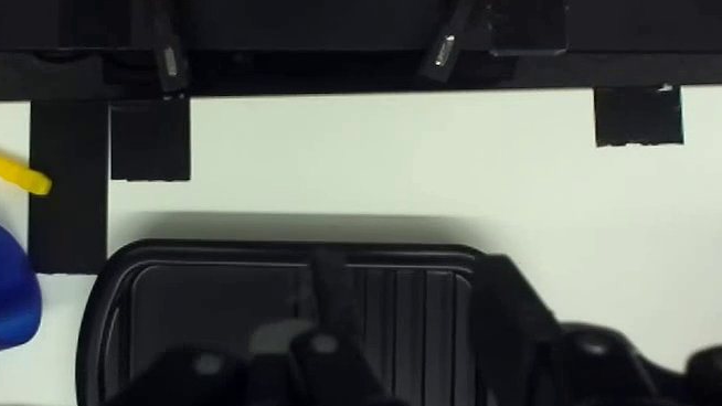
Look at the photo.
- Can you tell how far the surface at (x=34, y=237) is from the camera? Tell me briefly.
- About 19.0 inches from the camera.
- Which object, the surface at (x=692, y=250) or the surface at (x=591, y=396), has more distance to the camera? Answer in a sentence.
- That's the surface at (x=692, y=250).
- Estimate the real-world distance between the surface at (x=591, y=396) and the surface at (x=99, y=164). Tell me briefly.
- Close to 16.6 inches.
- What depth does the camera see the surface at (x=540, y=339) at? Answer in a sentence.
- It's 5.4 inches away.
- Tell me how far it is between the surface at (x=692, y=250) and the surface at (x=34, y=237). Tell me briefly.
- Roughly 15.4 inches in a straight line.
- I'd like the distance from the camera to the surface at (x=99, y=164). Tell me briefly.
- 19.1 inches from the camera.
